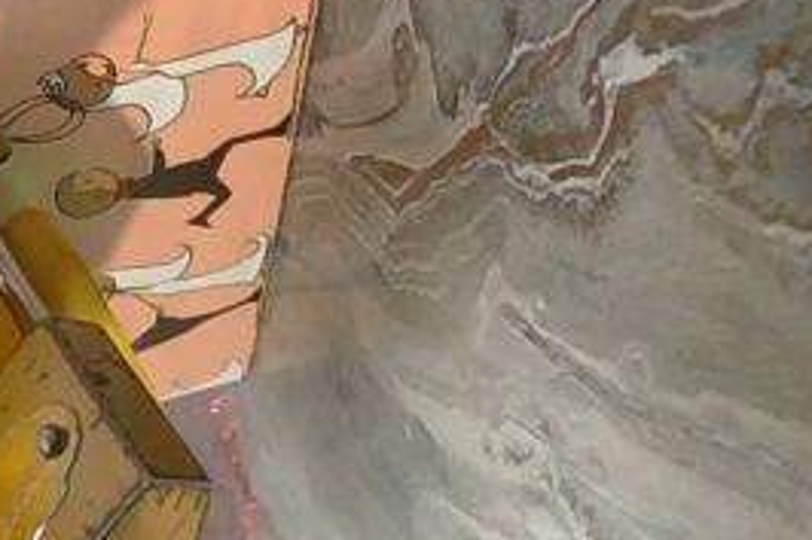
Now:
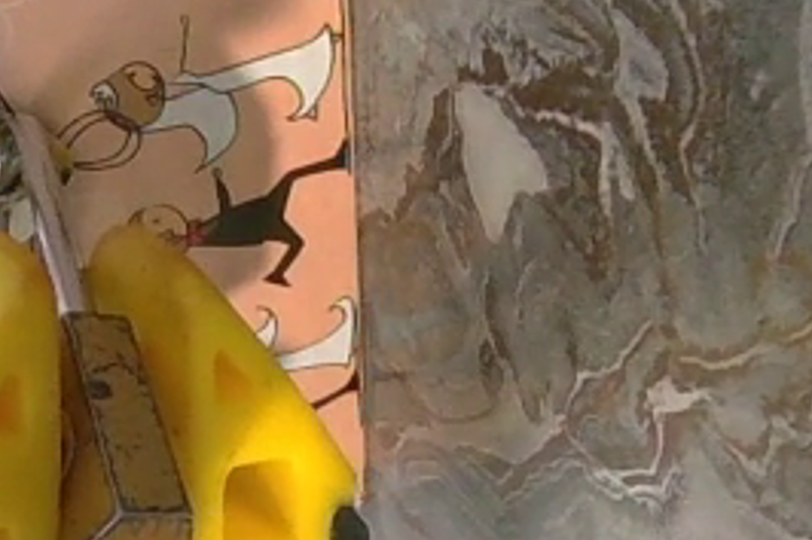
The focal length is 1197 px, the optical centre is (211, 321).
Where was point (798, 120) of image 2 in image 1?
out of view
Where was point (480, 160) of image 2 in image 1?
out of view
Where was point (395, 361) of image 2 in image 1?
hidden
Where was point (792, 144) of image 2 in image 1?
out of view
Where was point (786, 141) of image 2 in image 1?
out of view
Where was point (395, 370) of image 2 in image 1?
hidden
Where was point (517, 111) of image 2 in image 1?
out of view
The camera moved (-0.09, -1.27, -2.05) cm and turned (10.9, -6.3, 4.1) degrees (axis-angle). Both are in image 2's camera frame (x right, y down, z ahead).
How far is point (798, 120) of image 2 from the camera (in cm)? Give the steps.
Same point in image 1: out of view, so can't triangulate
Depth ~ 8.4 cm
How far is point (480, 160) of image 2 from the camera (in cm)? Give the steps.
Same point in image 1: out of view, so can't triangulate
Depth ~ 14.1 cm
